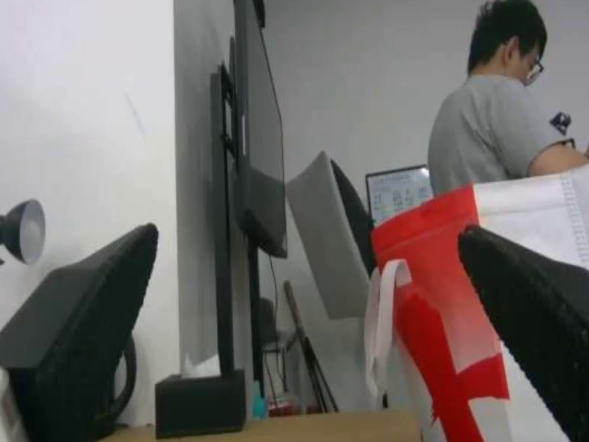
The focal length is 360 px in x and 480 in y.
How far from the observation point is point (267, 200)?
1.224 m

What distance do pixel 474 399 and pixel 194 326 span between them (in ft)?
2.886

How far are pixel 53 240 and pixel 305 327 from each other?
260.7 centimetres

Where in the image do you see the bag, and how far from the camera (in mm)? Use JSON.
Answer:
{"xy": [440, 280], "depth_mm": 357}

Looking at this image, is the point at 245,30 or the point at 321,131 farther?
the point at 321,131

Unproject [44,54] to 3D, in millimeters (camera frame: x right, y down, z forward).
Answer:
(-817, -408, 1137)

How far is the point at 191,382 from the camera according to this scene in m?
0.829

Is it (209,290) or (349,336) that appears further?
(349,336)

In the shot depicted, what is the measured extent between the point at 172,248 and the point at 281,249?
1.984 feet

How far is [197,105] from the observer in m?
1.238

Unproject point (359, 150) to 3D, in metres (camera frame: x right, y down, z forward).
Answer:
(0.623, -0.509, 3.505)

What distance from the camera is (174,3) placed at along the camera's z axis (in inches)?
43.91

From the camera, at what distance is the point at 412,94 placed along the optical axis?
3516mm

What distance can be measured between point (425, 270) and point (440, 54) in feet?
11.928

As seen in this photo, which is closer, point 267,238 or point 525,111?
point 525,111

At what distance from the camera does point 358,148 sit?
3509 mm

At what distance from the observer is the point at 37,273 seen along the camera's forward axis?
1011mm

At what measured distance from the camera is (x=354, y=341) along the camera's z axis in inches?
131.70
